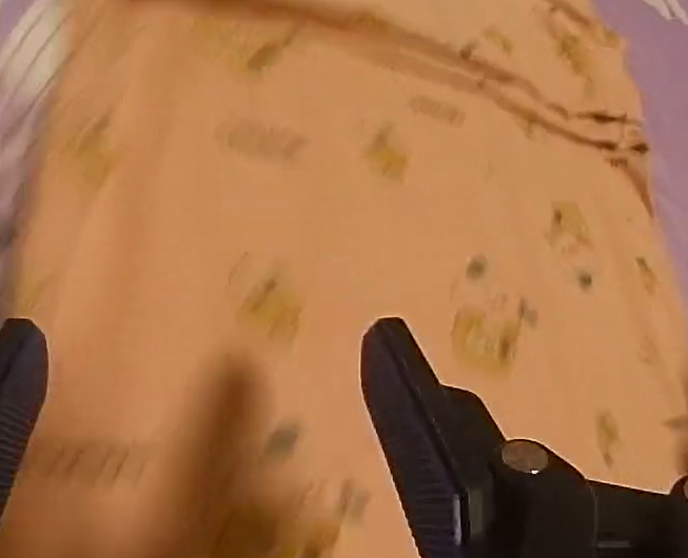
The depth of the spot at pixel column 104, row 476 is 0.144 m.
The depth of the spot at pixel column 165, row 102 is 0.195 m.
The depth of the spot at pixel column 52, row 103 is 0.170 m.
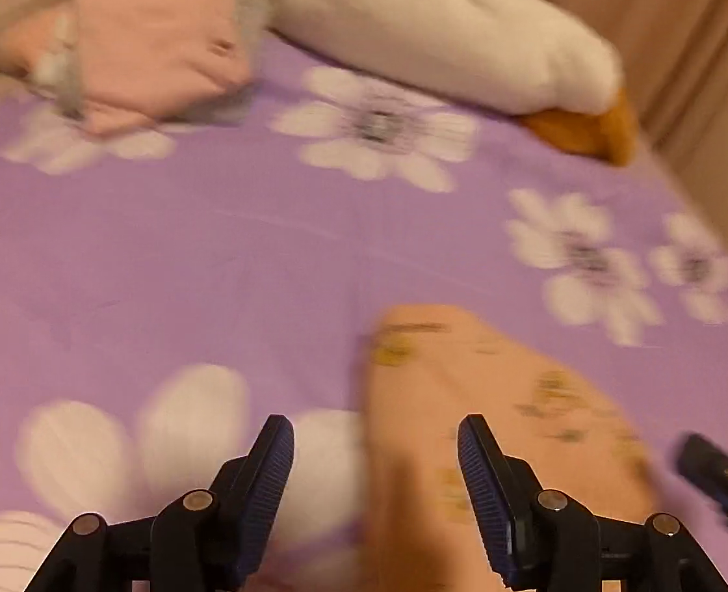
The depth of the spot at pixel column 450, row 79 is 0.457 m.
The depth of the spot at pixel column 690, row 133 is 1.070 m.
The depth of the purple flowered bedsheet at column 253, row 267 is 0.275 m.
